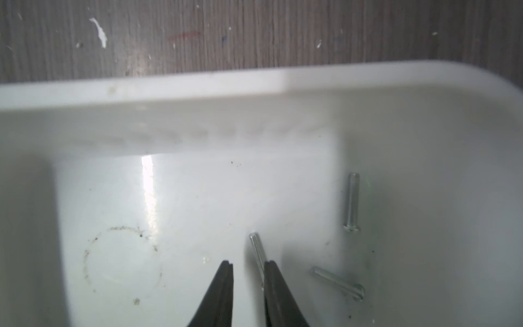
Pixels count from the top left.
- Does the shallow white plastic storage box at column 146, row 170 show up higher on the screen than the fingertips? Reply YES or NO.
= YES.
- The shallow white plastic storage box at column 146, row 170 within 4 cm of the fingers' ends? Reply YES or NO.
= NO.
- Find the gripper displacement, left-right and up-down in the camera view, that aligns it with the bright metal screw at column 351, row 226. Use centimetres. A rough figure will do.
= 6 right, 0 up
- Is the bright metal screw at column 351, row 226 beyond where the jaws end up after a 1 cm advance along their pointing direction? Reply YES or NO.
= YES.
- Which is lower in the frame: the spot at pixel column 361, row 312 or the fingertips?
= The spot at pixel column 361, row 312.
